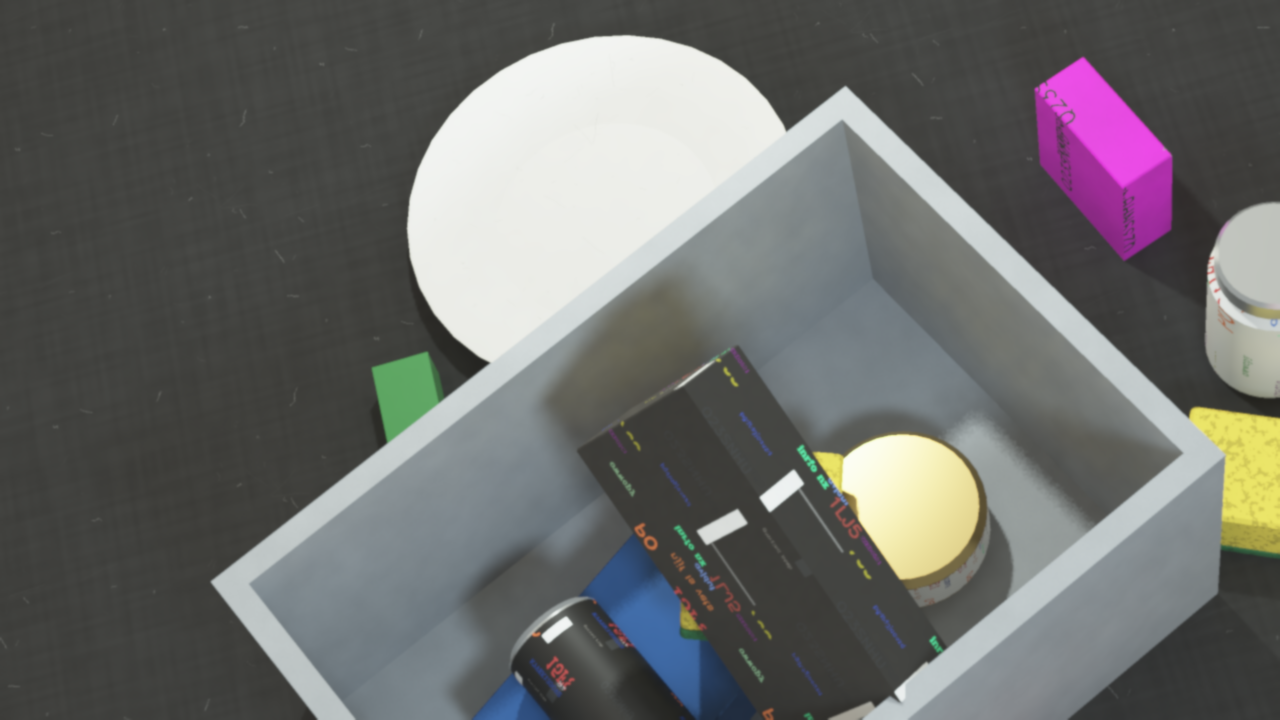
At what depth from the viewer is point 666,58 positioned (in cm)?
155.2

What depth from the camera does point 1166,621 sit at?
1.364 meters

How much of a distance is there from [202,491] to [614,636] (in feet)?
0.930

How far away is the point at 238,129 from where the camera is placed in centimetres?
160.0

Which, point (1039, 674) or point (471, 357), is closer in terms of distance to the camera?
point (1039, 674)

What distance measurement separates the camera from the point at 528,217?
5.050ft

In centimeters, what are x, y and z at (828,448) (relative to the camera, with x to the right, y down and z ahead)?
(9.7, 4.6, 145.2)

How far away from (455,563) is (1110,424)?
0.335m

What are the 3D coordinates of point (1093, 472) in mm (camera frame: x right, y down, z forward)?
(222, 55, 1382)

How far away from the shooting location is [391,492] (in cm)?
131.3

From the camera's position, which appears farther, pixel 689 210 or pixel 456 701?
pixel 456 701

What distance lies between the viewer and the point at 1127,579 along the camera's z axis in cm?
127.3

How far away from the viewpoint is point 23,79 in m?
1.639

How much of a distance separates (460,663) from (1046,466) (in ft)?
1.029

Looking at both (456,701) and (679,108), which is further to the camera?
(679,108)

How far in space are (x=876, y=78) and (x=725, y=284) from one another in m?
0.218

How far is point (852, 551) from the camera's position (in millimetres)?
1225

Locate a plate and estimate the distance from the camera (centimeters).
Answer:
(570,176), 154.6 centimeters
